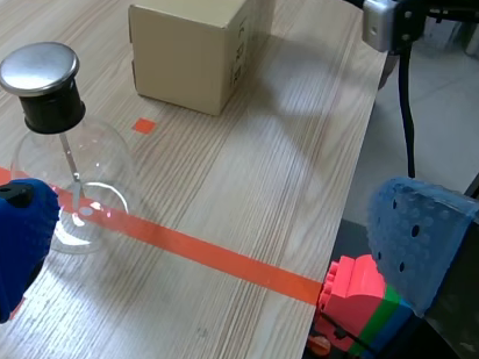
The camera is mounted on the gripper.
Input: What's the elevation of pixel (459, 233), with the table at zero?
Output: 241 millimeters
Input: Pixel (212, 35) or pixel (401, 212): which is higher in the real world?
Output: Pixel (401, 212)
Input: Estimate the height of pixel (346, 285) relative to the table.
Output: 36 millimeters
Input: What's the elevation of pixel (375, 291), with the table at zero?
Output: 49 millimeters
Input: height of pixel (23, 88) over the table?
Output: 151 millimeters
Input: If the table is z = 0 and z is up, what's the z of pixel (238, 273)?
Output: 0 millimeters
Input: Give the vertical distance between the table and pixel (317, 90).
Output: 0 millimeters
